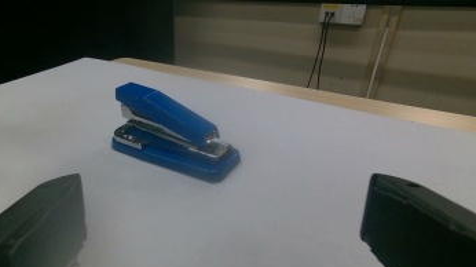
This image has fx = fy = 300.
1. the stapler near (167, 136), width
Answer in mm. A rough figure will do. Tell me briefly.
The width of the stapler near (167, 136) is 58 mm.
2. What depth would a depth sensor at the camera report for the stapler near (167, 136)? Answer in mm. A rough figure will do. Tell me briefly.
The camera sees the stapler near (167, 136) at a depth of 288 mm.
